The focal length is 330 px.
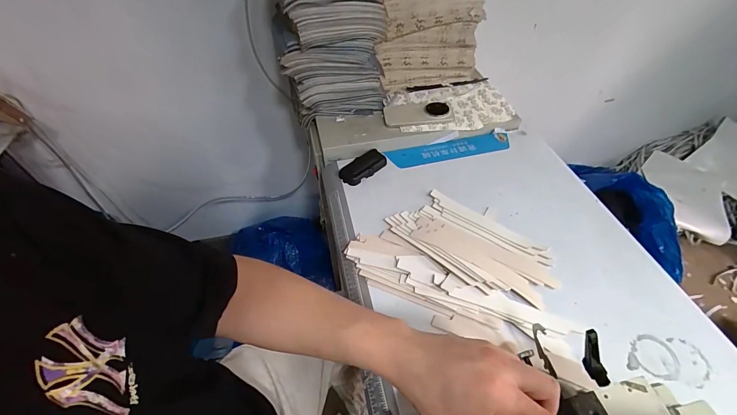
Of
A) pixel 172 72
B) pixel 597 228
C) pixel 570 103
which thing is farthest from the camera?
pixel 570 103

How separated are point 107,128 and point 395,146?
90.4 cm

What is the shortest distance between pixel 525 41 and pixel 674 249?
34.48 inches

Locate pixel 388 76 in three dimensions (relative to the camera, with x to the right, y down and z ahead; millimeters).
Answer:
(49, -326, 823)

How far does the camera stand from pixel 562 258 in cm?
56.3

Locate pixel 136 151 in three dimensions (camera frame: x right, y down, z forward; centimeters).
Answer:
(-75.0, -18.2, 107.4)

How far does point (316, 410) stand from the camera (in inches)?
21.13

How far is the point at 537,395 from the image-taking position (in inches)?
10.83

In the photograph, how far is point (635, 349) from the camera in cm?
47.0

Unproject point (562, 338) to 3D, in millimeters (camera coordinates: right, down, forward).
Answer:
(280, 189, 478)

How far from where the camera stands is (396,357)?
301mm

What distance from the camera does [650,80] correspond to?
51.17 inches

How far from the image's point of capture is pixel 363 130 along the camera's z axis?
2.433ft

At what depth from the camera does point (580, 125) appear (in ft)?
4.85

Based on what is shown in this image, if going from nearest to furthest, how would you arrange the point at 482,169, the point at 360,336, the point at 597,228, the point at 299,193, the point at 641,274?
the point at 360,336
the point at 641,274
the point at 597,228
the point at 482,169
the point at 299,193

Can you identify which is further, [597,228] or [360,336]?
[597,228]

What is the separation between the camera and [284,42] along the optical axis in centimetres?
64.7

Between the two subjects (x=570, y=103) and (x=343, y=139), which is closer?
(x=343, y=139)

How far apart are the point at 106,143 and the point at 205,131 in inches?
12.54

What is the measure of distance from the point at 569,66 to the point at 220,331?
144.6cm

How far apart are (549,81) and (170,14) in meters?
1.29

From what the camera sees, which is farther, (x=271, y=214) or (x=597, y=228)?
(x=271, y=214)

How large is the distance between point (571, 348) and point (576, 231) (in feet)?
0.72
